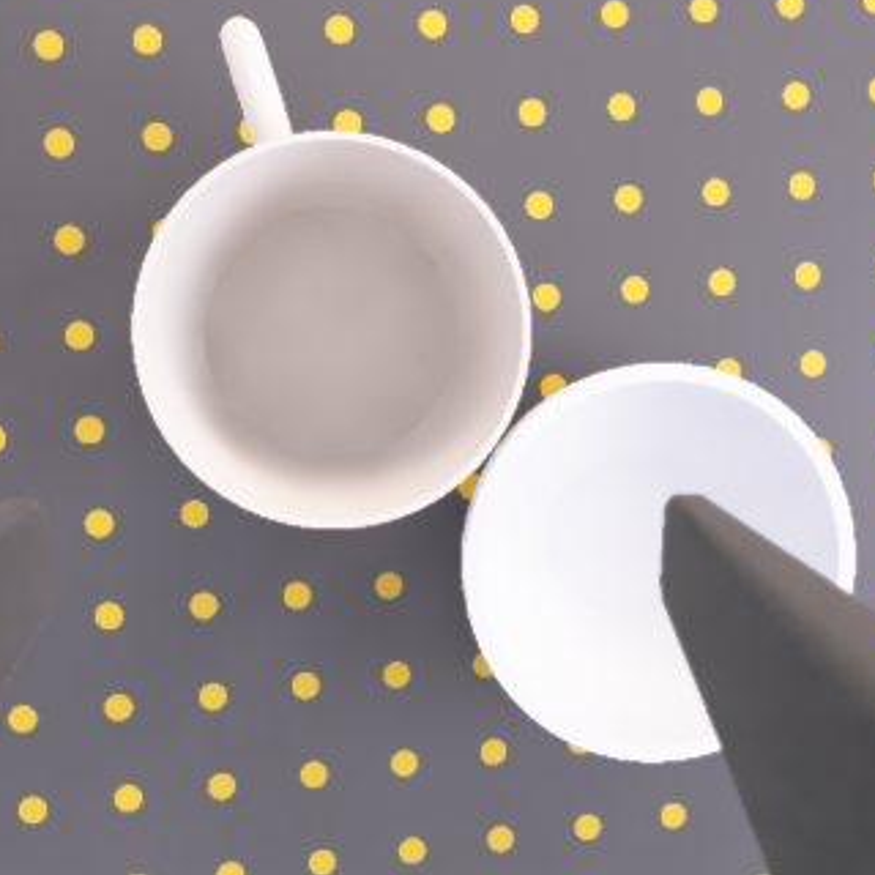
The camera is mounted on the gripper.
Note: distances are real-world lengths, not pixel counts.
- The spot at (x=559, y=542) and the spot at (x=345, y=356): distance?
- 0.094 m
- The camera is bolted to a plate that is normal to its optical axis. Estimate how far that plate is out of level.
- 8 degrees
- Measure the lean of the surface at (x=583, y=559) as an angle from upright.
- 90 degrees
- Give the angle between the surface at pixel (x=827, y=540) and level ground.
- 83 degrees
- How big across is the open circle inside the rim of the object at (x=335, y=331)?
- 0.092 m
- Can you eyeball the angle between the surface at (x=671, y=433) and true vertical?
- 53 degrees
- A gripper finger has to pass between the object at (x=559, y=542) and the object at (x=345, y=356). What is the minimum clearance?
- 0.013 m
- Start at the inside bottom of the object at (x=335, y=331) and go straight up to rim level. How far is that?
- 0.085 m
